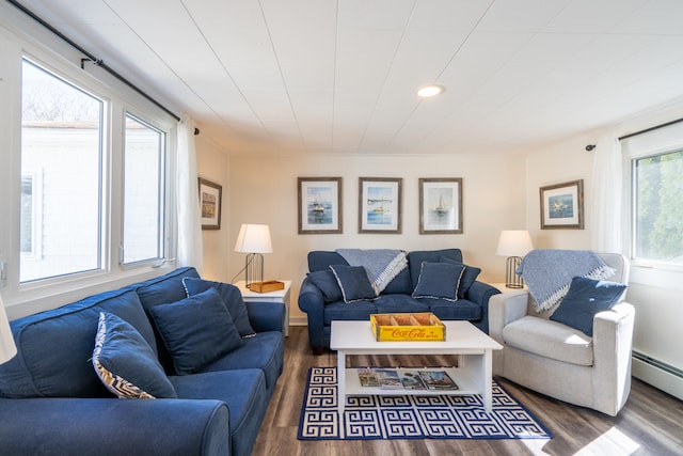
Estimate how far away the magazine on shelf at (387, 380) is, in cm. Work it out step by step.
Opposite edges: (375, 369), (403, 389)
Real span ≈ 25.7 cm
Span in pixels = √((403 − 375)² + (389 − 369)²) = 34 px
Focal length ≈ 320 px
Distance = focal length × real span ÷ span in pixels = 320 × 25.7 ÷ 34 = 241.9 cm
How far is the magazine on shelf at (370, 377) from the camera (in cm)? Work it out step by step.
Opposite edges: (358, 377), (378, 377)
Real span ≈ 14.7 cm
Span in pixels = 378 − 358 = 20 px
Distance = focal length × real span ÷ span in pixels = 320 × 14.7 ÷ 20 = 235.2 cm
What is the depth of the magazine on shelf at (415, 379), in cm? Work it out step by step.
Opposite edges: (401, 381), (423, 381)
Real span ≈ 16.3 cm
Span in pixels = 423 − 401 = 22 px
Distance = focal length × real span ÷ span in pixels = 320 × 16.3 ÷ 22 = 237.1 cm
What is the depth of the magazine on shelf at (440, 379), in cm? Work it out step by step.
Opposite edges: (418, 371), (458, 389)
Real span ≈ 32.8 cm
Span in pixels = √((458 − 418)² + (389 − 371)²) = 44 px
Distance = focal length × real span ÷ span in pixels = 320 × 32.8 ÷ 44 = 238.5 cm
